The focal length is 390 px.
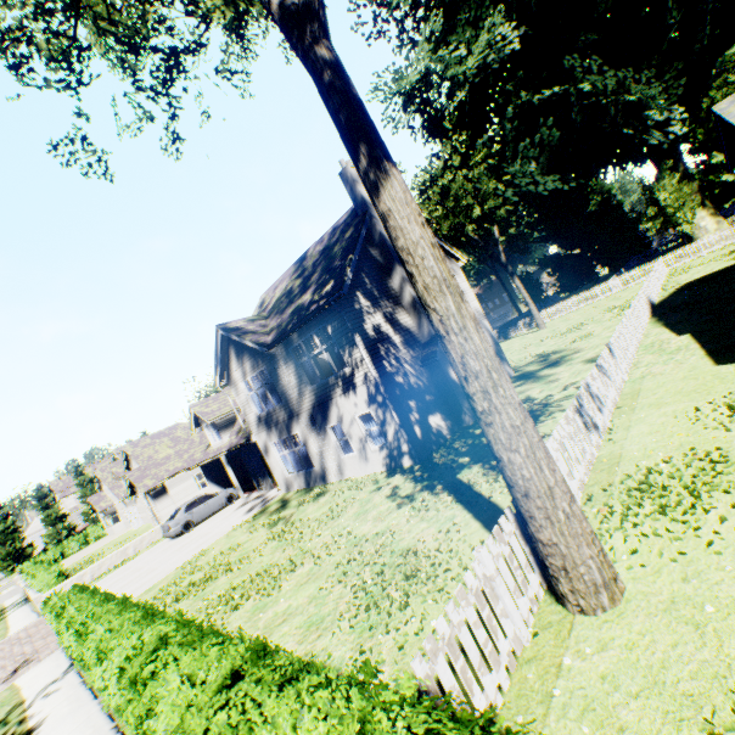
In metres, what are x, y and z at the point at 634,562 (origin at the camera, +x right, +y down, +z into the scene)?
(3.62, 2.65, 5.35)

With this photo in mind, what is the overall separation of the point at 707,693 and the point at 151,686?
5921mm

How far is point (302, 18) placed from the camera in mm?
5438

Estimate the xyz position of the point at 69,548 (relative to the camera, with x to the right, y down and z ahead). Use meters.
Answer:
(-36.65, 22.23, 47.50)

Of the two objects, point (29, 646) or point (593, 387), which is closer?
point (593, 387)

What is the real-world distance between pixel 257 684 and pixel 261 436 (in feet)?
57.7

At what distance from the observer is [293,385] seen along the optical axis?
697 inches

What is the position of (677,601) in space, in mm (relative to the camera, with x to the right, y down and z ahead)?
(3544, 2687, 4531)

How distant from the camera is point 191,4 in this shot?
36.7 feet

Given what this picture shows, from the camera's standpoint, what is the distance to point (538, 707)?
414 cm

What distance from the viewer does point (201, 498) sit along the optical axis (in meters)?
24.8

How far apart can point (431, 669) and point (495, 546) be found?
1768 millimetres

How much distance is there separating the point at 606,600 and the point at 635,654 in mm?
689

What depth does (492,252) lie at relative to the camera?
35.8m

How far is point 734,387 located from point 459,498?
256 inches

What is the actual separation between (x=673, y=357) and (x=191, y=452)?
118 feet

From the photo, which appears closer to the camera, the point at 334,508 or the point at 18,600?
the point at 334,508

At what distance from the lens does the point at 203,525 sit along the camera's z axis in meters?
23.6

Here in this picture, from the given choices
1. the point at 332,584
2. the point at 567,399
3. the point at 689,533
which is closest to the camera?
the point at 689,533

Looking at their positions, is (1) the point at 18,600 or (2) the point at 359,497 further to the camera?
(1) the point at 18,600

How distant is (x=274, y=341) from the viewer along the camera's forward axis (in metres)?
17.2

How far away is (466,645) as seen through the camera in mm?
4237

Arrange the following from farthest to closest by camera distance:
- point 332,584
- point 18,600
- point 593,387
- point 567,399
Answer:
point 18,600, point 567,399, point 593,387, point 332,584
